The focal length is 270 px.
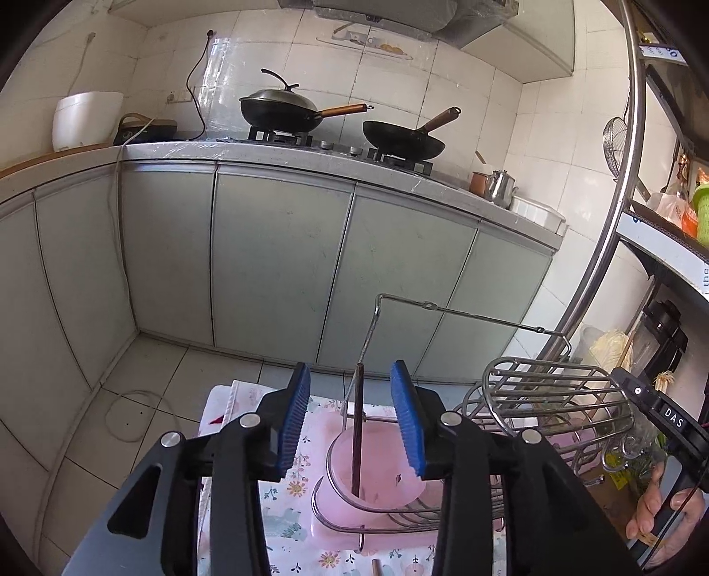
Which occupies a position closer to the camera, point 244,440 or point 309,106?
point 244,440

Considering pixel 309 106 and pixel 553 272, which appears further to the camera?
pixel 553 272

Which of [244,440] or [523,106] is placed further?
[523,106]

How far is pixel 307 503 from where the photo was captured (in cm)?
23.3

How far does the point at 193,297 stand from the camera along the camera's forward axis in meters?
0.817

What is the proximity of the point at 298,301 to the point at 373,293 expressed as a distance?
9.38 inches

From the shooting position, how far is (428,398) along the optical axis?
0.293ft

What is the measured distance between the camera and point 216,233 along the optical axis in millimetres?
714

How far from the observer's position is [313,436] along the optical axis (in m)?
0.304

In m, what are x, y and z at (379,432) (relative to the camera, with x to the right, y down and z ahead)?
(0.018, 0.085, 0.161)

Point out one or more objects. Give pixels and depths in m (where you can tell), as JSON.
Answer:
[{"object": "pink cup", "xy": [377, 479], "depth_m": 0.135}, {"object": "floral cloth", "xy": [297, 509], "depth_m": 0.222}, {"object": "dark chopstick", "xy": [357, 426]}, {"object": "wire rack", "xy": [554, 399]}]

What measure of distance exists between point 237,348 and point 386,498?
3.048 ft

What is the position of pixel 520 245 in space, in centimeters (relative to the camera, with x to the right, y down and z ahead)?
(57.2, -18.8, 78.8)

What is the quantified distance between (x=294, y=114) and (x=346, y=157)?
295 mm

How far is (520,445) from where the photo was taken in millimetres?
60

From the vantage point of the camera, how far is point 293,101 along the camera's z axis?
2.337 feet

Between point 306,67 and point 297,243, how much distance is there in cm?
89.8

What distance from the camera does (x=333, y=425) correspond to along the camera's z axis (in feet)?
1.049
